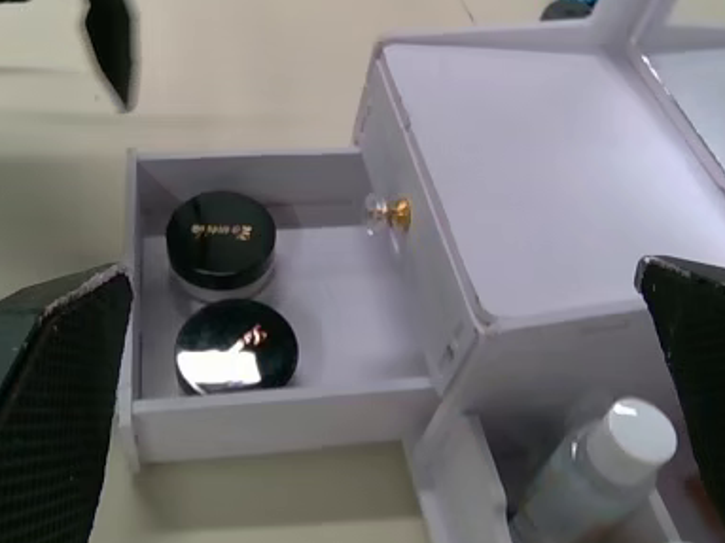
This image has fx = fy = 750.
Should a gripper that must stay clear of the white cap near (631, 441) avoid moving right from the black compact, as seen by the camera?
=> Yes
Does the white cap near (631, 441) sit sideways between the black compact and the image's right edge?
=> Yes
